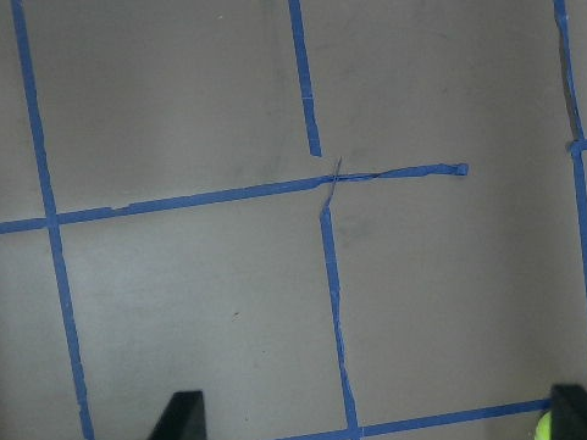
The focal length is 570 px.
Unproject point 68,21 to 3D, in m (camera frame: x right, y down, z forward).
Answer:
(-0.198, -0.176, 0.507)

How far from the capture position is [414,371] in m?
0.532

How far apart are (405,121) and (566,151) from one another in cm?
15.2

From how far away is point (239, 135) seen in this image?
20.22 inches

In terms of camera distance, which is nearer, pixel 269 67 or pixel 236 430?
pixel 269 67

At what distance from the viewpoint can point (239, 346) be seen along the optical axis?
0.535 metres

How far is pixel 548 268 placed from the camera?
1.698 feet

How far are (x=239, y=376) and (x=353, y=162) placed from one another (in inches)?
8.84

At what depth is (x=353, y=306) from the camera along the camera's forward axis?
1.730ft

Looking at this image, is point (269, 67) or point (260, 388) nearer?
point (269, 67)

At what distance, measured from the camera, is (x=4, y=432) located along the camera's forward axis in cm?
55.0

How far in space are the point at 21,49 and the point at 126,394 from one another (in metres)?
0.326

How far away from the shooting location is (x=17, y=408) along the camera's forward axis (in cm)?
54.7

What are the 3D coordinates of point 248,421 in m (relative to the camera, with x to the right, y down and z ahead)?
(-0.042, 0.188, 0.542)

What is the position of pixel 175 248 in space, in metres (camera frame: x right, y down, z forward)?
(-0.107, 0.025, 0.527)

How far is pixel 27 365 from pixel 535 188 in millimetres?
495

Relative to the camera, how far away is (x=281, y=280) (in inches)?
20.74

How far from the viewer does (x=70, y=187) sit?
1.717 feet

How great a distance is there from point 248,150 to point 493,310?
27.2 centimetres

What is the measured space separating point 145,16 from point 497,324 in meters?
0.427
